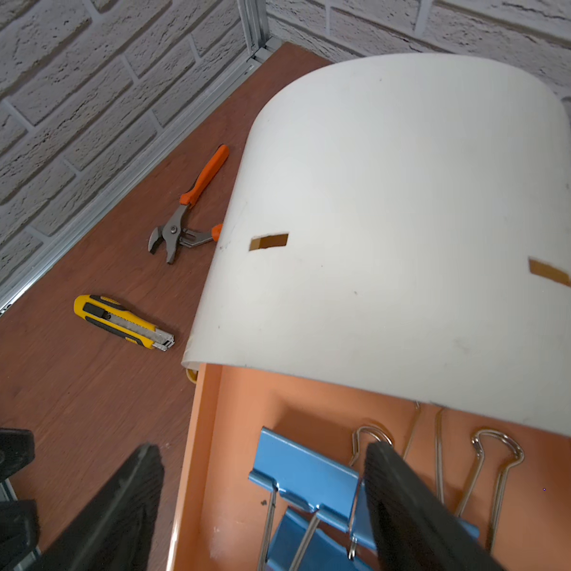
left or right of the jaws: the peach drawer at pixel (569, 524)
Reply in plain English. To bring the tool in line with the peach drawer, nudge it right.
How far is it, along the gripper's heading, from the fingertips to the peach drawer, in centimeters? Reply in plain English. Moving straight along its axis, the tool tip reaches the level of the peach drawer after 2.3 cm.
